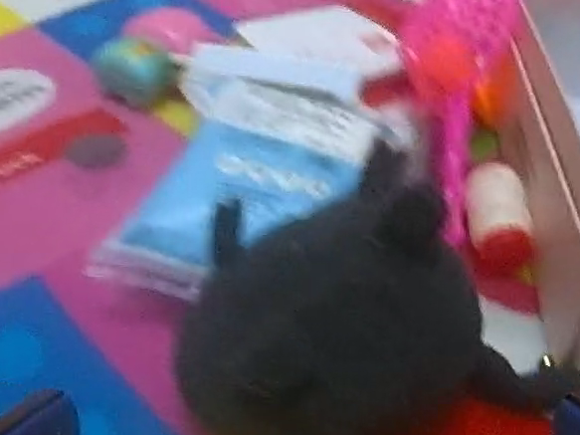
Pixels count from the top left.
What's the distance from my viewpoint to the blue packet? Round it. Tell me briefly. -> Looks like 0.26 m.
gripper aperture needed for the small spool? Round it. Tell me briefly. -> Approximately 0.03 m.
Now find how far the small spool at column 494, row 214 is from the black plush toy at column 328, row 327. Round it. Answer in a sentence. -> It's about 0.13 m.
